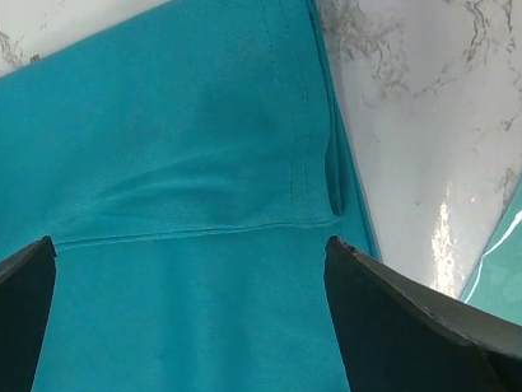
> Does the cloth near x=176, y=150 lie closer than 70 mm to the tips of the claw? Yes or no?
No
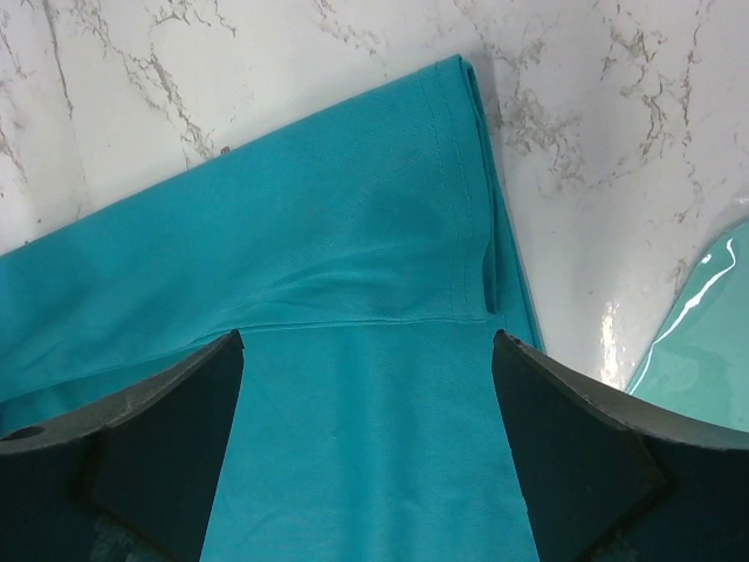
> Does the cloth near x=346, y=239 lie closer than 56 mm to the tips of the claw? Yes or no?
No
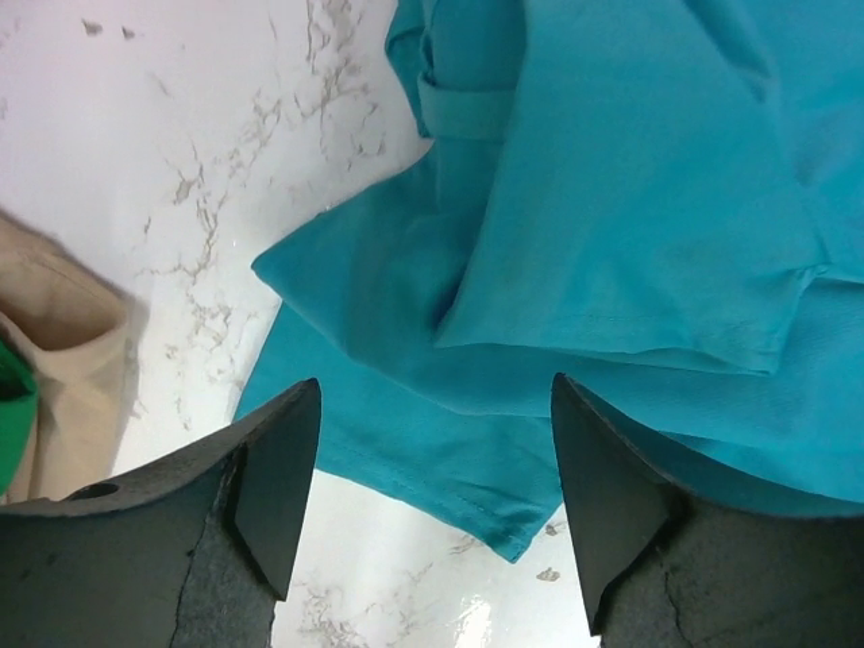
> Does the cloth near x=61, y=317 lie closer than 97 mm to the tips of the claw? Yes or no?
No
